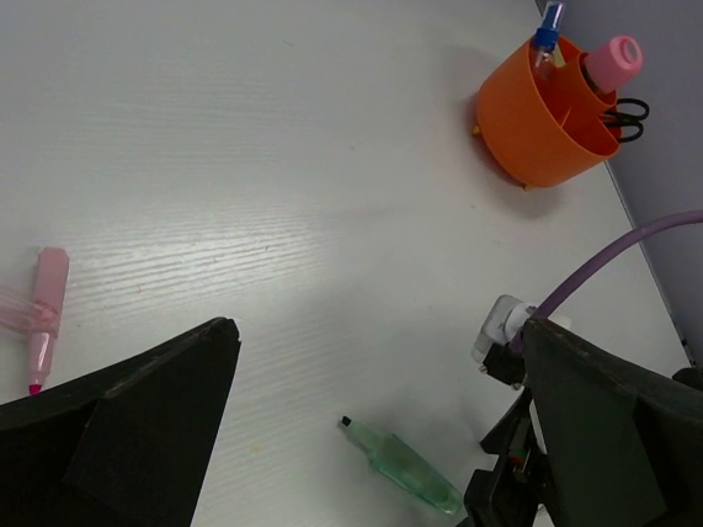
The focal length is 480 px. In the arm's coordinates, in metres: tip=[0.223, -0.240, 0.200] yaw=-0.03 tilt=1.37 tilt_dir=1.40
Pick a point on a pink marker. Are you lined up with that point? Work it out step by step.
Pink marker: pixel (53, 260)
Where the gripper would land if it went straight down: (215, 411)
Gap right in the image ≈ -0.100 m
Gap up in the image ≈ 0.067 m
Image right, in the arm's axes = (cos(yaw), sin(yaw)) = (cos(-0.03), sin(-0.03)) = (1.000, -0.030)
Image up, in the arm's axes = (-sin(yaw), cos(yaw)) = (0.030, 1.000)
Move = gap right * image right + gap up * image up = -0.100 * (1.000, -0.030) + 0.067 * (0.030, 1.000) = (-0.098, 0.070) m
New position = tip + move = (0.223, -0.240) + (-0.098, 0.070) = (0.125, -0.170) m
Distance to move = sqrt((-0.098)^2 + 0.070^2) = 0.120 m
Lined up (within 0.02 m)? 0.120 >= 0.02, so no
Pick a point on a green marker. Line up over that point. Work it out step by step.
Green marker: pixel (389, 454)
Where the gripper would land if it went straight down: (215, 411)
Gap right in the image ≈ 0.124 m
Gap up in the image ≈ -0.019 m
Image right, in the arm's axes = (cos(yaw), sin(yaw)) = (cos(-0.03), sin(-0.03)) = (1.000, -0.030)
Image up, in the arm's axes = (-sin(yaw), cos(yaw)) = (0.030, 1.000)
Move = gap right * image right + gap up * image up = 0.124 * (1.000, -0.030) + (-0.019) * (0.030, 1.000) = (0.123, -0.023) m
New position = tip + move = (0.223, -0.240) + (0.123, -0.023) = (0.346, -0.263) m
Distance to move = sqrt(0.123^2 + (-0.023)^2) = 0.125 m
Lined up to begin with (within 0.02 m)? 0.125 >= 0.02, so no
